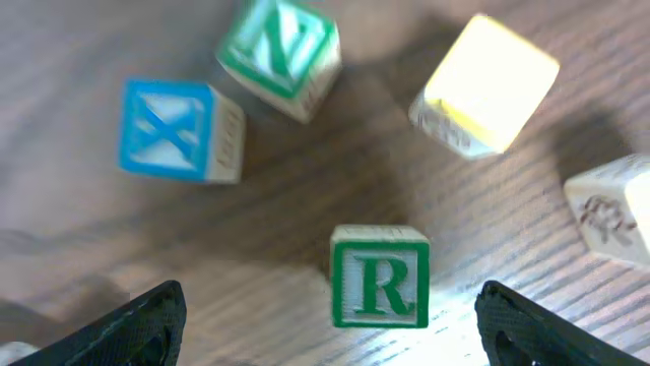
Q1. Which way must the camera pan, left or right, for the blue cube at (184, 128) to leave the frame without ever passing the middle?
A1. Right.

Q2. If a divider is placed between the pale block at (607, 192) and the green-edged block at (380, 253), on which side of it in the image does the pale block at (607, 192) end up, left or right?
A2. Right.

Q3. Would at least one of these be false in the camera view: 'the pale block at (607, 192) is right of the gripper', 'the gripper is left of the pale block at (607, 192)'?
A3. No.

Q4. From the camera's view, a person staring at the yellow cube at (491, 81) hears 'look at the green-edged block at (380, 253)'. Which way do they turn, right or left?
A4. Left.

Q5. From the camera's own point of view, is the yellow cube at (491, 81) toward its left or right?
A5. Right.

